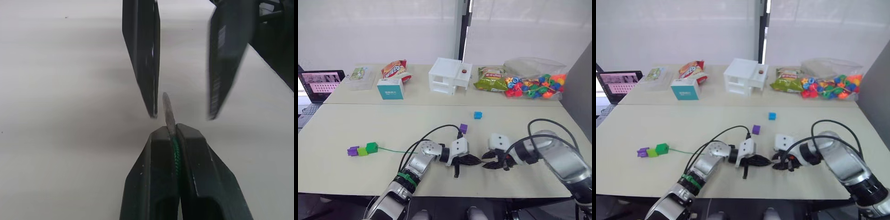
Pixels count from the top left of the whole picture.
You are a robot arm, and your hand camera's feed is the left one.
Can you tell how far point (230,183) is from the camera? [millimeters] 63 mm
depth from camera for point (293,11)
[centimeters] 78.2 cm
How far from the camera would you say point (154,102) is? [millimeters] 99 mm
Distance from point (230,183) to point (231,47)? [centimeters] 5.4 cm
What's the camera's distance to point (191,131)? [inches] 3.2 in
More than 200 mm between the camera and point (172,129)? No
